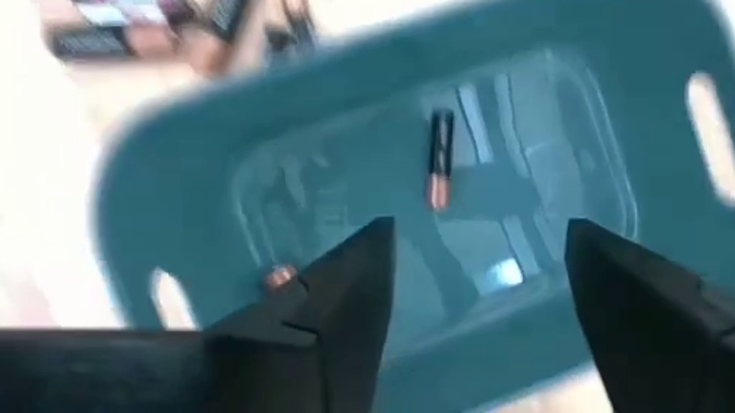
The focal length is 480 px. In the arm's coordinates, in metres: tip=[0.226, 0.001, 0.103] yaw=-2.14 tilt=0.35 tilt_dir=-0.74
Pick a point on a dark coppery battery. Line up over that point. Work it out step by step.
Dark coppery battery: pixel (438, 157)
Spot straight below the gripper: (448, 188)
Gap right in the image: about -0.004 m
Gap up in the image: about 0.014 m
Image right, in the arm's axes = (cos(yaw), sin(yaw)) = (cos(-2.14), sin(-2.14)) = (-0.539, -0.842)
Image up, in the arm's axes = (-sin(yaw), cos(yaw)) = (0.842, -0.539)
Move = gap right * image right + gap up * image up = -0.004 * (-0.539, -0.842) + 0.014 * (0.842, -0.539) = (0.014, -0.004) m
Goal = tip + move = (0.226, 0.001) + (0.014, -0.004) = (0.240, -0.003) m
Distance to move = sqrt(0.014^2 + (-0.004)^2) = 0.015 m
Lined up to begin with (within 0.02 m)? 0.015 < 0.02, so yes
